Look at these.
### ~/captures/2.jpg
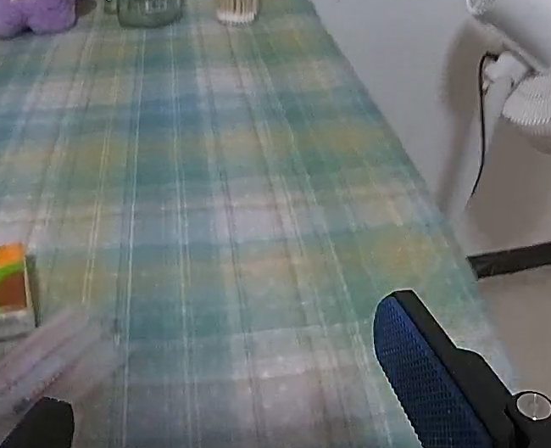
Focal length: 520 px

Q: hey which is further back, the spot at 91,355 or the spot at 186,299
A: Farther: the spot at 186,299
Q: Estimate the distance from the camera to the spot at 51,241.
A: Its depth is about 0.313 m.
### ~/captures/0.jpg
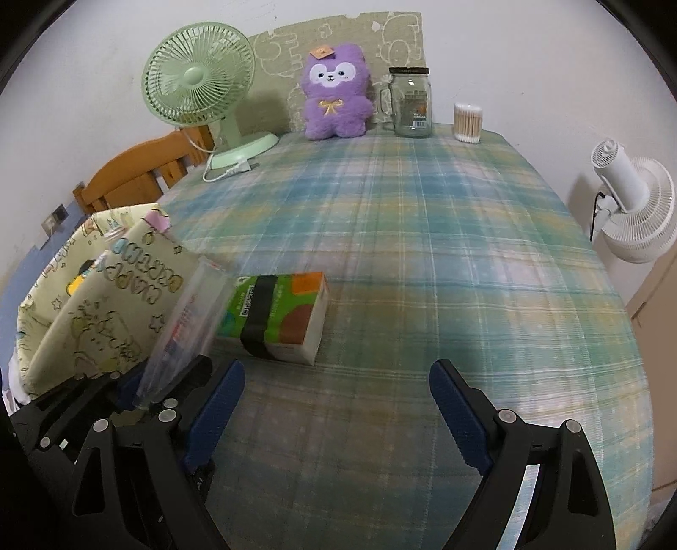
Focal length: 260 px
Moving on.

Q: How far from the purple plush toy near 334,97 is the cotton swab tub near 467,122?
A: Approximately 0.250 m.
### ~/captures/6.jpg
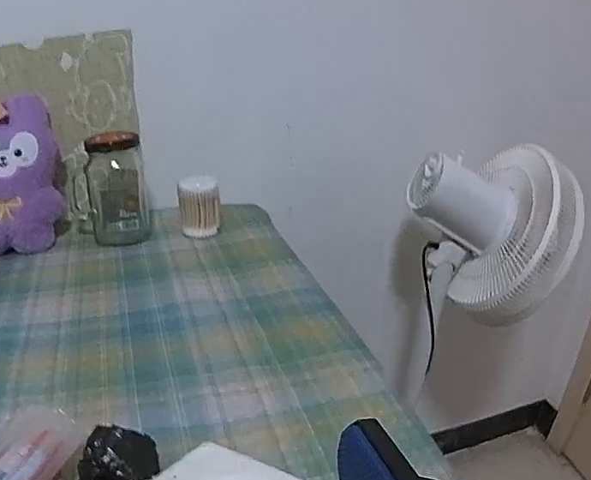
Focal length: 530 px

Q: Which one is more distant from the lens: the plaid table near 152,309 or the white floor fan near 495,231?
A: Farther: the white floor fan
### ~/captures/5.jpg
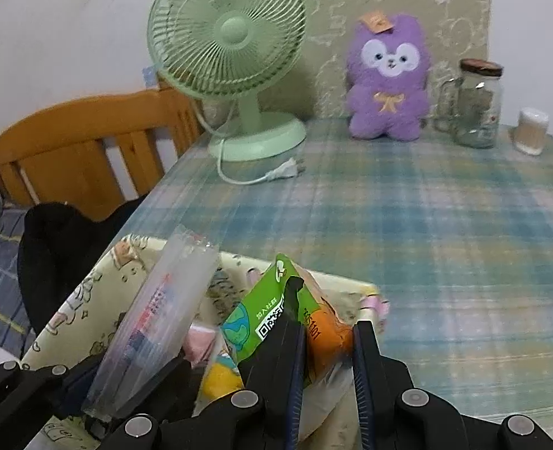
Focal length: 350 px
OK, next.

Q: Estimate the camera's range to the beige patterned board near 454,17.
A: About 0.468 m from the camera.
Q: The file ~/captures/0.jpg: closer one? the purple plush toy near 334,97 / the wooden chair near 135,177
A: The purple plush toy is the nearer one.
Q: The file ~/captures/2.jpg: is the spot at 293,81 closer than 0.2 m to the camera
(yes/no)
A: no
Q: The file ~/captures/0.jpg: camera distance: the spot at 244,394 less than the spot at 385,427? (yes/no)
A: no
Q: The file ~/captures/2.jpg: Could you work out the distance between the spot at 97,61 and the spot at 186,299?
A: Close to 0.331 m.
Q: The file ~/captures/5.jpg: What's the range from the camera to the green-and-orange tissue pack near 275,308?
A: Around 0.154 m.
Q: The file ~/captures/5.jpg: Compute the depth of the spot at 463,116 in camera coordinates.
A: The depth is 0.475 m.
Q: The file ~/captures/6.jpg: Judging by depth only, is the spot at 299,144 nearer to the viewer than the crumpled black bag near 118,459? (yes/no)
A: no
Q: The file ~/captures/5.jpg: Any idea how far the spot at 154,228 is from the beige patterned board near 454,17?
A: Estimated: 0.594 m.
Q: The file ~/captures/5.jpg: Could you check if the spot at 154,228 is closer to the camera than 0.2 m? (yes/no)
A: no
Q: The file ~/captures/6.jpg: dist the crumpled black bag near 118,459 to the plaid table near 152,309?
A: About 0.256 m.
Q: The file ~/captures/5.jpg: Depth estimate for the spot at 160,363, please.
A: Looks like 0.141 m.
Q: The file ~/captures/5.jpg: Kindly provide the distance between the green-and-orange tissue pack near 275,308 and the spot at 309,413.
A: Close to 0.050 m.
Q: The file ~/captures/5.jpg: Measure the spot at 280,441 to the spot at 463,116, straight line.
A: About 0.552 m apart.
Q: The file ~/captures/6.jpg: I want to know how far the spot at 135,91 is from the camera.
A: I'd estimate 0.721 m.
